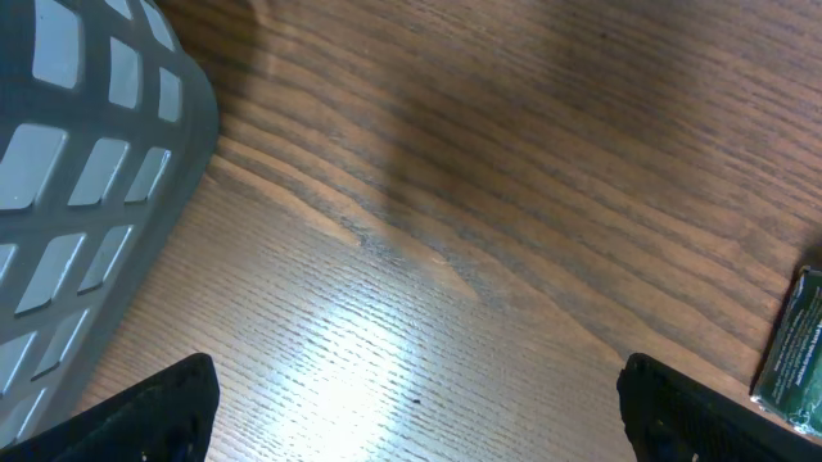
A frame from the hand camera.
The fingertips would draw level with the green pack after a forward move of 2 in.
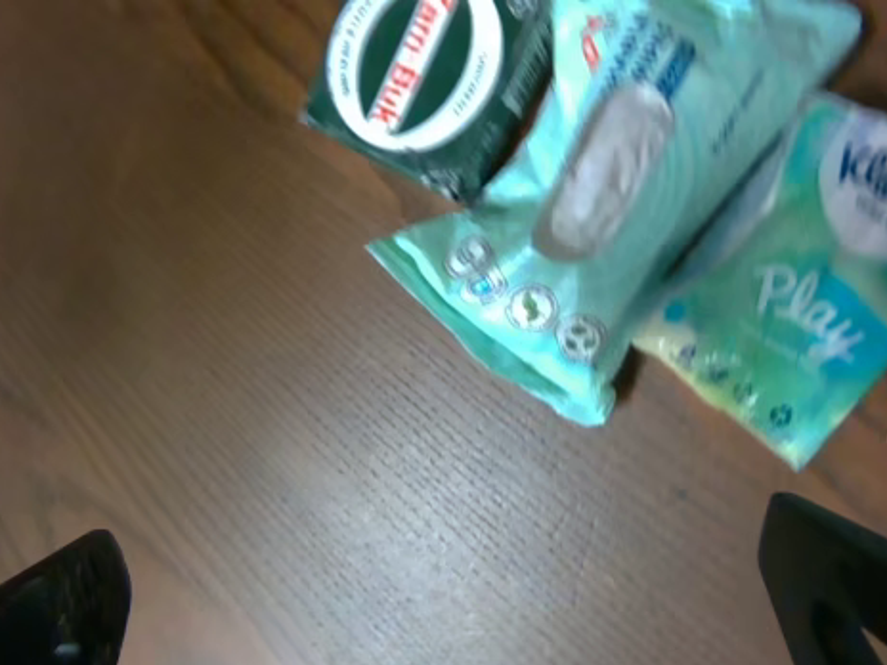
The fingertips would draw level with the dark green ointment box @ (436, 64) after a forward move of 5 in.
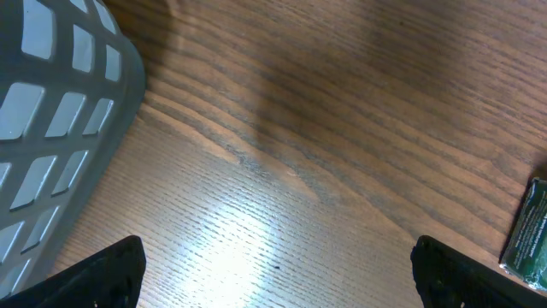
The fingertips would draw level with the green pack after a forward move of 2 in.
